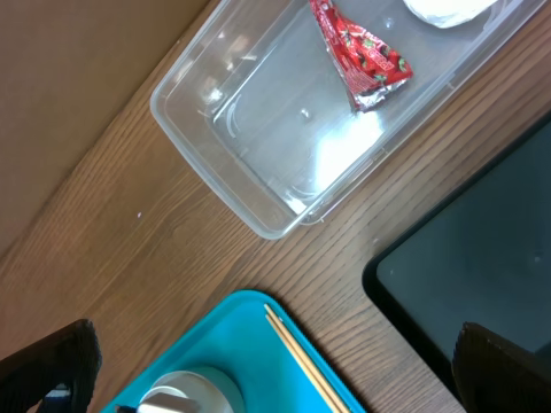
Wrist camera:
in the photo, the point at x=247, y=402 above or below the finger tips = below
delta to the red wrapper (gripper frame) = right 0.09 m / up 0.04 m / forward 0.31 m
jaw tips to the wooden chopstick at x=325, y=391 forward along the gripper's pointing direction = 0.21 m
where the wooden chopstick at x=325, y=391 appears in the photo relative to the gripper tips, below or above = below
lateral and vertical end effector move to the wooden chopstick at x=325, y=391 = right 0.05 m / down 0.28 m
